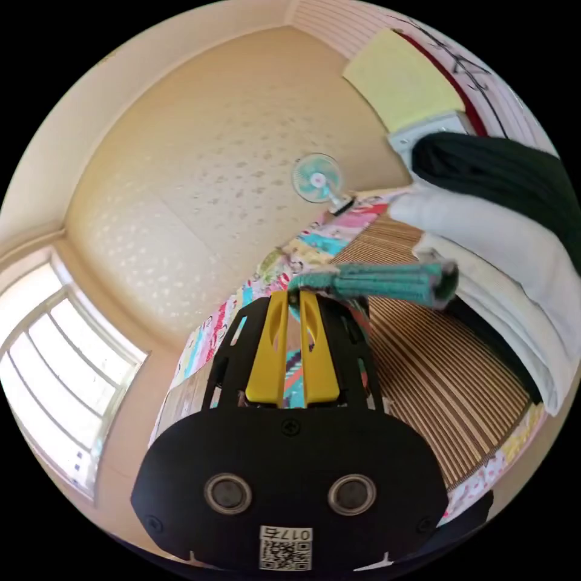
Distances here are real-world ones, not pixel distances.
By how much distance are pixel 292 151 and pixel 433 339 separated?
1.61 m

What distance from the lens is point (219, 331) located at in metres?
1.24

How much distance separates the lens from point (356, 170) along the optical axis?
1.24m

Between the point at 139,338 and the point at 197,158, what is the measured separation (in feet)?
6.48

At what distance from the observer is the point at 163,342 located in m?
1.70

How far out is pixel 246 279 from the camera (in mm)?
1638

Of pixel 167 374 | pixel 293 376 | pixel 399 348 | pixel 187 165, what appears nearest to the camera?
pixel 399 348

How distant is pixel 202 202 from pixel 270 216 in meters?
0.63

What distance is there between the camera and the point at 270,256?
55.20 inches

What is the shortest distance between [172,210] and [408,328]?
1.82m

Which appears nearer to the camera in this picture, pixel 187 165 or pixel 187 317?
pixel 187 165

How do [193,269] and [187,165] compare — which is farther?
[193,269]

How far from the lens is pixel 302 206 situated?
1403 millimetres

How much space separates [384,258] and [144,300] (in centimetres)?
218.8

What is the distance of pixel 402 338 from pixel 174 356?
225.1 cm

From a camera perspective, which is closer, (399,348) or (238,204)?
(399,348)

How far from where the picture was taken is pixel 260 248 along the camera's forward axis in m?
1.53

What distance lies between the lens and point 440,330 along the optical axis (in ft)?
0.96

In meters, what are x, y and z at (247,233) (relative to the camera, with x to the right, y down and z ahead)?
(-0.384, -0.557, 1.447)

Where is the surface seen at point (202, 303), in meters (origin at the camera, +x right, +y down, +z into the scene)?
(-0.924, 0.083, 1.659)

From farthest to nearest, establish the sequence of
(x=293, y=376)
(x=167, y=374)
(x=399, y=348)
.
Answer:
(x=167, y=374) → (x=293, y=376) → (x=399, y=348)

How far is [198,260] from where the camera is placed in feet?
4.81

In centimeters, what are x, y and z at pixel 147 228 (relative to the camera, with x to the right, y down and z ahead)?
(-136.7, -64.4, 121.2)
